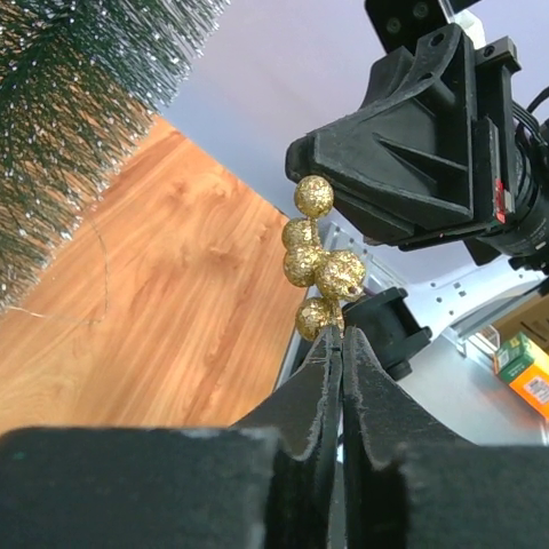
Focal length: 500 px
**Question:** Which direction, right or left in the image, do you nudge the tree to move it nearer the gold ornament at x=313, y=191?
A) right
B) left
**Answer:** A)

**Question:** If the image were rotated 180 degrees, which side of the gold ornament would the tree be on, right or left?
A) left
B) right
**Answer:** B)

